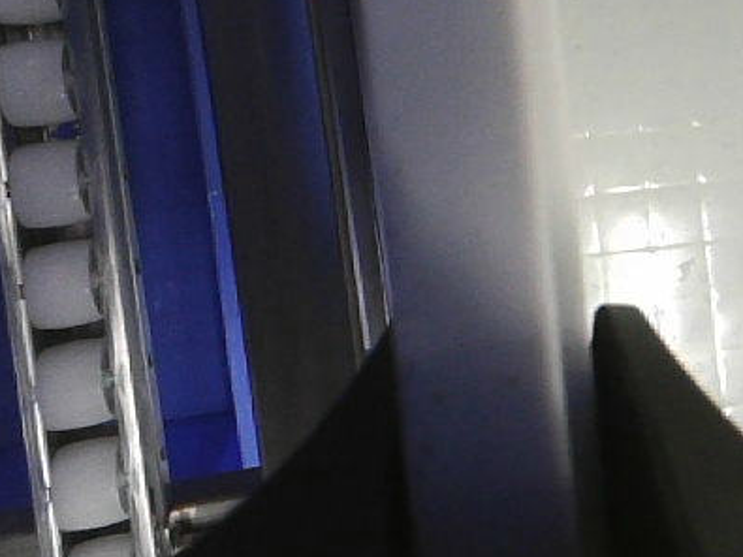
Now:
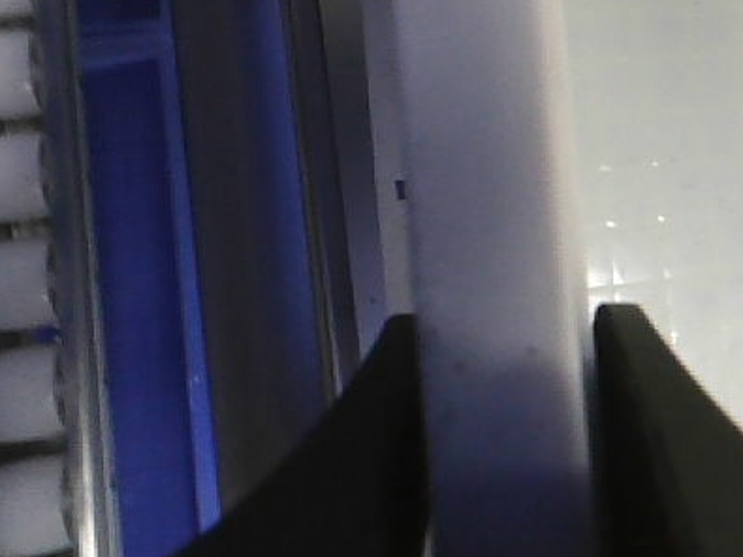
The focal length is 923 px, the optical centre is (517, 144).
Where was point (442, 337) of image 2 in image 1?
moved
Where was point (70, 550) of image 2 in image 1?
[111, 418]
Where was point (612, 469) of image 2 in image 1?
on the gripper
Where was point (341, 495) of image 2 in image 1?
on the gripper
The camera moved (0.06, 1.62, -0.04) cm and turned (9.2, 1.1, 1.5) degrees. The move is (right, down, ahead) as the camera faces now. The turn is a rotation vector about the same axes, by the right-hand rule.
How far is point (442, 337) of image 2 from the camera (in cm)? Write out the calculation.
Match in image 1: it moved, so can't triangulate
Estimated depth ≈ 8.8 cm
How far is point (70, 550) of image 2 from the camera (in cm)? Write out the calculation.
Match in image 1: (111, 418)
Lens distortion: small
Corrected for the turn = (111, 418) rotated by (-9.2, -1.1, -1.5) degrees = (72, 604)
Disparity in y = 604 − 550 = 54 px
Pixels from centre = 604 − 144 = 460 px
Depth = (focal length × move down − pixels from centre × move ahead) ÷ disparity = (923 × 1.62 − 460 × (-0.04)) ÷ 54 = (1495.26 − (-18.4)) ÷ 54 = 1513.66 ÷ 54 = 28.0 cm
